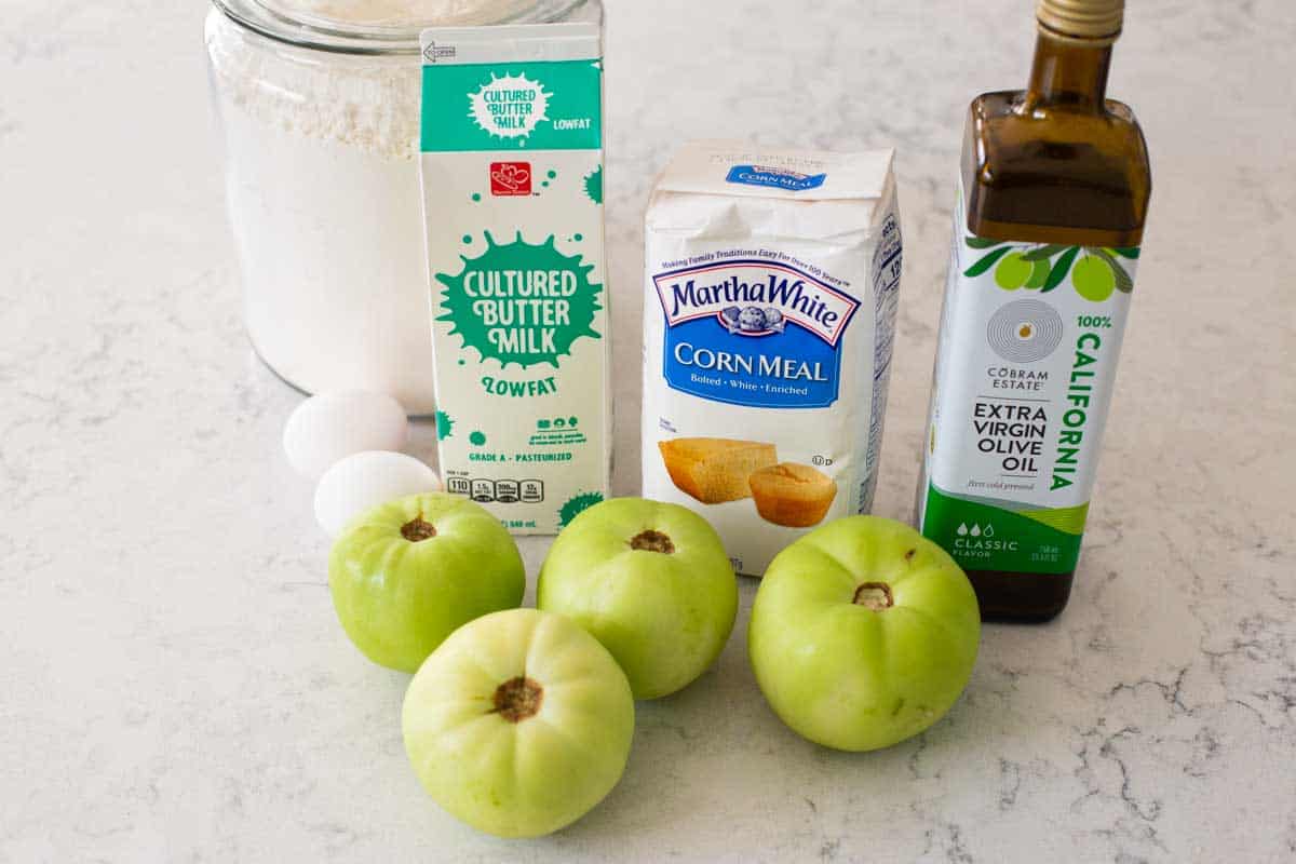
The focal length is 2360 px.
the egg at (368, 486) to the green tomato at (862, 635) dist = 226 millimeters
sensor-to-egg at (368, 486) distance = 956 millimeters
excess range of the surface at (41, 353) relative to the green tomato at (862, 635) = 260 millimeters
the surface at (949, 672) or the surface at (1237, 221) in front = the surface at (949, 672)
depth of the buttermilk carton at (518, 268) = 934 millimeters
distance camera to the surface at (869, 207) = 901 millimeters
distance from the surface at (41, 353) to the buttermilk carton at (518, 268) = 289 millimeters
